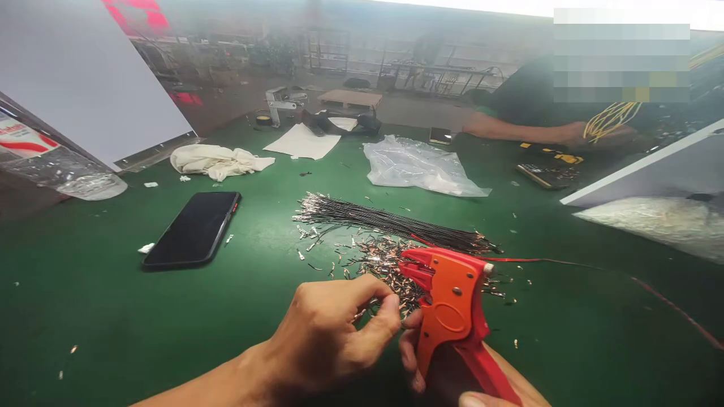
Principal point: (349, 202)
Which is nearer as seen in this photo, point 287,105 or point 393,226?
point 393,226

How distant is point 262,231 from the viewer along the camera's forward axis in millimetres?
289

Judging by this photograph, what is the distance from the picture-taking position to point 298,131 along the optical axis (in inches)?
23.47

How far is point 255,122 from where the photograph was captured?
0.644 metres

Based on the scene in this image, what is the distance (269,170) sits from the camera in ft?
1.378

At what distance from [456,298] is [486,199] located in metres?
0.363

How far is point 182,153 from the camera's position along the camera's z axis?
35.6 centimetres

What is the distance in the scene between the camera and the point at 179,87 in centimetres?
318.7

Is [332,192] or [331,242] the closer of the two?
[331,242]

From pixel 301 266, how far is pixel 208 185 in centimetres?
30.4

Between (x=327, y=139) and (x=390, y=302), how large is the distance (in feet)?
1.886

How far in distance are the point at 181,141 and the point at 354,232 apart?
587mm

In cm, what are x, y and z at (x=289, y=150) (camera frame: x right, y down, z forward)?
(-16.6, -19.0, 49.5)

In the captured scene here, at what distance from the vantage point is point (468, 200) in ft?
1.291

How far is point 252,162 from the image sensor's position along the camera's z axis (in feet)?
1.343

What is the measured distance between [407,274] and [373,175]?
11.28 inches

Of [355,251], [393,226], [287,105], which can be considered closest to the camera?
[355,251]

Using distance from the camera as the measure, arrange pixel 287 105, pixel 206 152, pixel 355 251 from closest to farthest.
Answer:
pixel 355 251, pixel 206 152, pixel 287 105

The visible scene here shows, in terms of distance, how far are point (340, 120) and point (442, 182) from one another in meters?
0.521

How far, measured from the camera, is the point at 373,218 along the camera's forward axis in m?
0.319

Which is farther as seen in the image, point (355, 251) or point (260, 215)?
point (260, 215)

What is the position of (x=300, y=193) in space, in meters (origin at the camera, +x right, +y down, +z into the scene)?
(-0.100, -0.022, 0.367)

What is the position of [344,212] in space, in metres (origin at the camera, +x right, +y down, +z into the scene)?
(-0.010, 0.025, 0.323)
